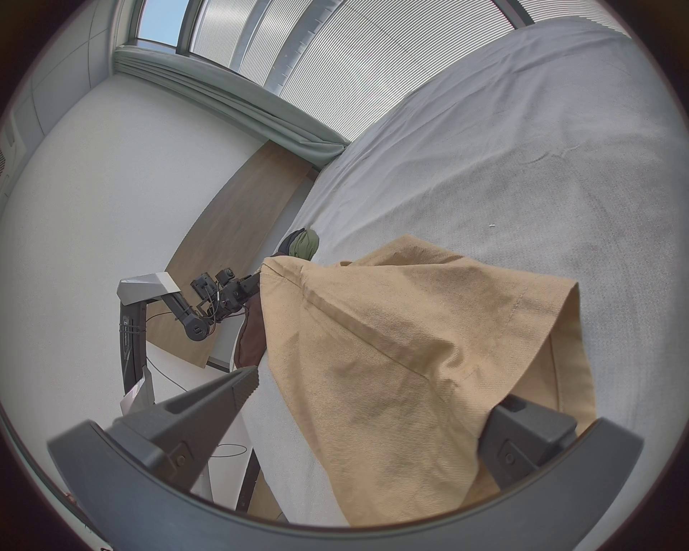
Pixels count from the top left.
**Please compare the spot at [294, 118] and the spot at [370, 185] and say which is nearer to the camera.**
spot at [370, 185]

**Please compare the spot at [342, 207] and the spot at [291, 430] and say which is nearer to the camera.**
spot at [291, 430]

**Please compare the spot at [372, 177] and the spot at [404, 193] and say which is nearer to the camera.**
spot at [404, 193]

**Depth reading at the spot at [388, 227] in inches? Just the number.**
10.2

